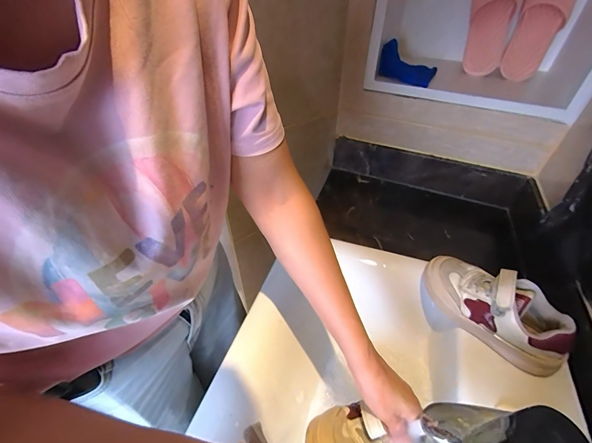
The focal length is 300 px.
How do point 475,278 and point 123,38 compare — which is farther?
point 475,278

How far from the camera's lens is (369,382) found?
0.324m

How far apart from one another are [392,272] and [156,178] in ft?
1.495

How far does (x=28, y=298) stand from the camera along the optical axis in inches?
6.33

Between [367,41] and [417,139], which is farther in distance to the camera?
[417,139]

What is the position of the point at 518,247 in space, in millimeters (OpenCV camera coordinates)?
(512, 59, 683)

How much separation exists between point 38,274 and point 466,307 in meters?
0.473

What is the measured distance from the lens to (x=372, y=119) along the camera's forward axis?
80.4 centimetres

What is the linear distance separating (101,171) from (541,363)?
511 millimetres

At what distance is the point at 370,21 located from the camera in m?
0.671

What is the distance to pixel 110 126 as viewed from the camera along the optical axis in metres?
0.176

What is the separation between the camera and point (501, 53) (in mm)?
747

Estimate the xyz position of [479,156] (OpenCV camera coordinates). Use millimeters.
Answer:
(460, -163, 744)

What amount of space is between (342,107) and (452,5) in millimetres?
376

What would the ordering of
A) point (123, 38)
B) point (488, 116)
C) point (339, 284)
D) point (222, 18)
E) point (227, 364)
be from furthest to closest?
point (488, 116) > point (227, 364) > point (339, 284) > point (222, 18) > point (123, 38)

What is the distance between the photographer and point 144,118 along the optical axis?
0.177 m

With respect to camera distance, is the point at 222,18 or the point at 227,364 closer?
the point at 222,18

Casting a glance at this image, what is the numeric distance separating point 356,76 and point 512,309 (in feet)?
2.049

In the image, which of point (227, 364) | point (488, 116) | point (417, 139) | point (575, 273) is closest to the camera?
point (227, 364)

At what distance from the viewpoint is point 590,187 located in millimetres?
474

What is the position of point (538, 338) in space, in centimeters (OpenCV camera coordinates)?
(29.4, 14.2, 35.9)

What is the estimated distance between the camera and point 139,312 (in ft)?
0.794

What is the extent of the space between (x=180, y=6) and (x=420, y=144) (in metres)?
0.736
